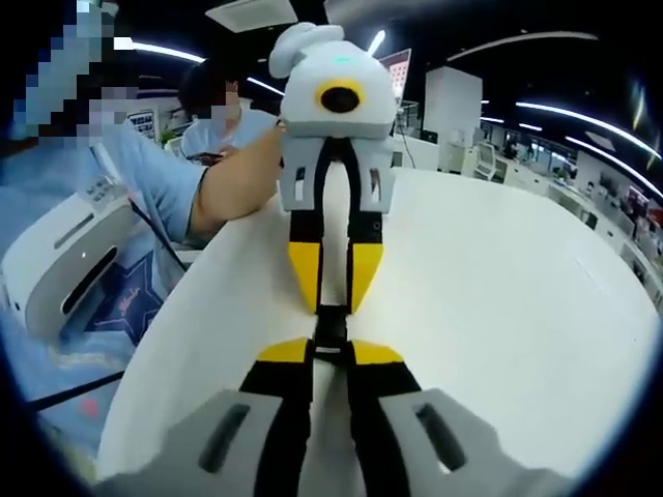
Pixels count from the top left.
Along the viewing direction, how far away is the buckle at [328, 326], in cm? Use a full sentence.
The buckle at [328, 326] appears at a camera distance of 13.4 cm.

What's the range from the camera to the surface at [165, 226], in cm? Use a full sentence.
Measured from the camera, the surface at [165, 226] is 24.3 cm away.

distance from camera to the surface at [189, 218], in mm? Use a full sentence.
The surface at [189, 218] appears at a camera distance of 262 mm.

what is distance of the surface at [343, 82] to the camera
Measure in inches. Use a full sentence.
From where the picture was taken, the surface at [343, 82] is about 3.9 in away.

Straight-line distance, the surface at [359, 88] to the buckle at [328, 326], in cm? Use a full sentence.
The 3D distance between the surface at [359, 88] and the buckle at [328, 326] comes to 14.7 cm.

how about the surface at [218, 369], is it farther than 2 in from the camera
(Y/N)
Y

